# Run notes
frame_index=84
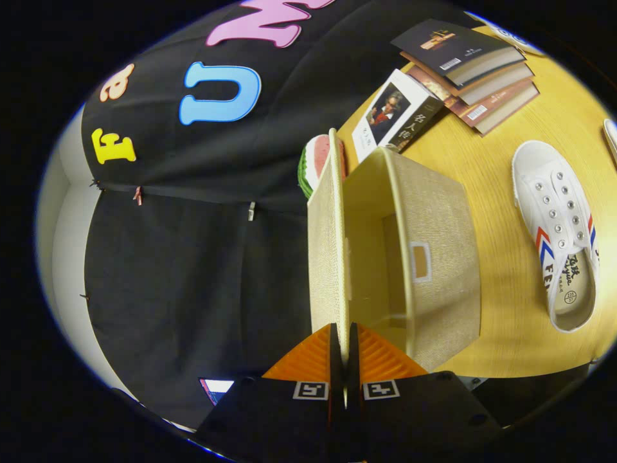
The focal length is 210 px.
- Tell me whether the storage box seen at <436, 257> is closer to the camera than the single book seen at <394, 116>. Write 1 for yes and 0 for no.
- 1
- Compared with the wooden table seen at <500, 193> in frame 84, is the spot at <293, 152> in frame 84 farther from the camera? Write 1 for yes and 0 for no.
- 1
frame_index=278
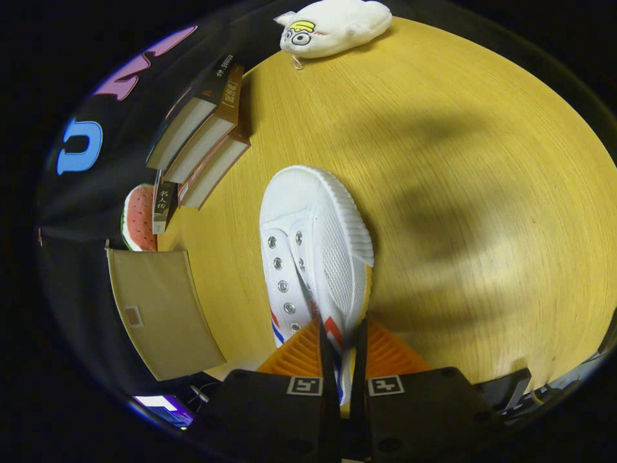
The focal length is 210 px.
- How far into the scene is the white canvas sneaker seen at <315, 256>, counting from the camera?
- ~12.8 centimeters.
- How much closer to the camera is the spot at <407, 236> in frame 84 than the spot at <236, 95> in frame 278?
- 9.1 centimeters.
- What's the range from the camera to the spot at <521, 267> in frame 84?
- ~15.9 centimeters.
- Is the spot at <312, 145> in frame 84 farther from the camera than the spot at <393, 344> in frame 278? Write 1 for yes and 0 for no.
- 1
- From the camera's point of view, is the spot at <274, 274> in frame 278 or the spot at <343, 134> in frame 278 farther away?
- The spot at <343, 134> in frame 278.
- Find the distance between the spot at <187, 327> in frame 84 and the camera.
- ~90.3 centimeters.
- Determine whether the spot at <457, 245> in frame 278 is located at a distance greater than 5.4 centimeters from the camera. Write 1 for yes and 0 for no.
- 1
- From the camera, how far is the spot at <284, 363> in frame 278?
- ~8.4 centimeters.
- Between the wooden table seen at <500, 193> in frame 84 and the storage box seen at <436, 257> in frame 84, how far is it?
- ~17.2 centimeters.
